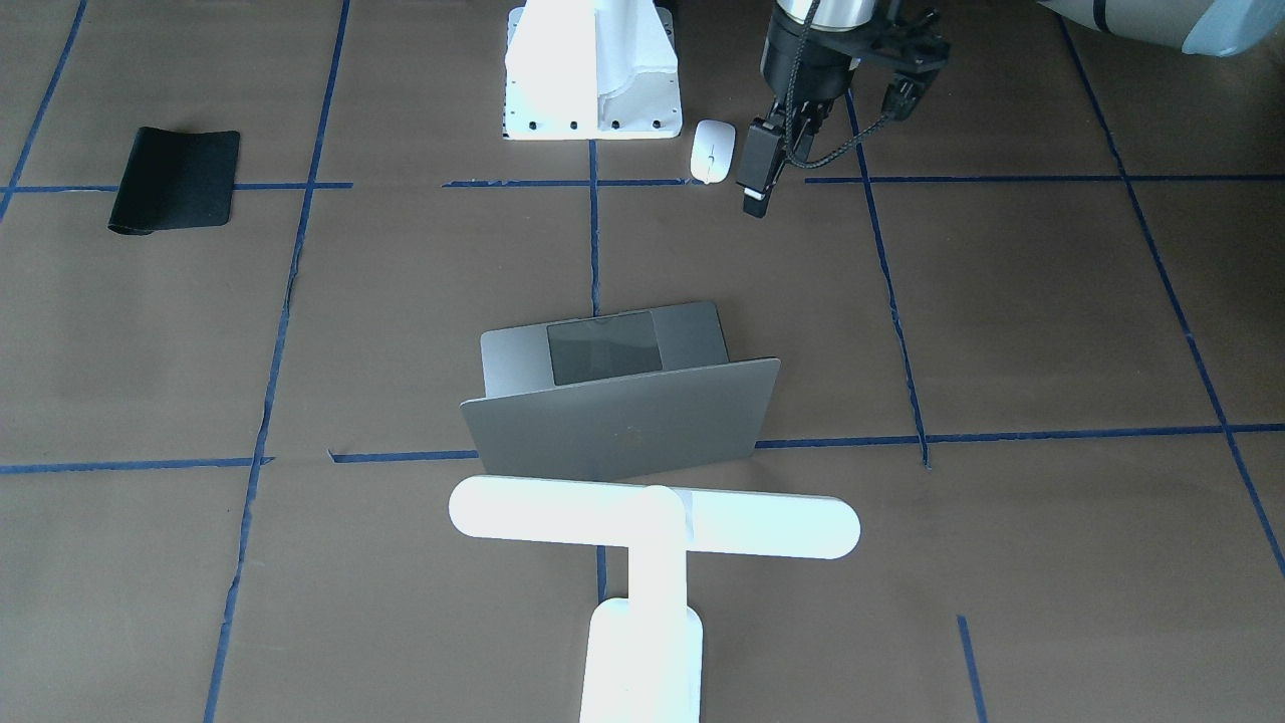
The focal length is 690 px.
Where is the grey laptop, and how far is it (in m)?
(644, 394), 0.664 m
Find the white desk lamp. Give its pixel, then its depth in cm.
(644, 655), 42.2 cm
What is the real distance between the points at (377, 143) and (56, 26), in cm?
55.9
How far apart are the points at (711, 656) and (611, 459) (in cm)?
23.6
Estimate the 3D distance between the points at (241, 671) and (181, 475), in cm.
23.7
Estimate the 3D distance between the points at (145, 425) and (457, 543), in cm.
40.6
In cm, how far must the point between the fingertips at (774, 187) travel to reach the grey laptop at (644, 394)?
23.2
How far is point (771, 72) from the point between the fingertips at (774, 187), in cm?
12.9
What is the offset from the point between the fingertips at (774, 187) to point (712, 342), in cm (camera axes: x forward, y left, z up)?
23.0, 3.7, -14.0
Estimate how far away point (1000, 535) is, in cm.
81.4
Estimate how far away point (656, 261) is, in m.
0.947
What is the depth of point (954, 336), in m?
0.924
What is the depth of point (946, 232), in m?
0.990
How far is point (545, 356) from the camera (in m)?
0.876
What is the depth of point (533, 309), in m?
0.913
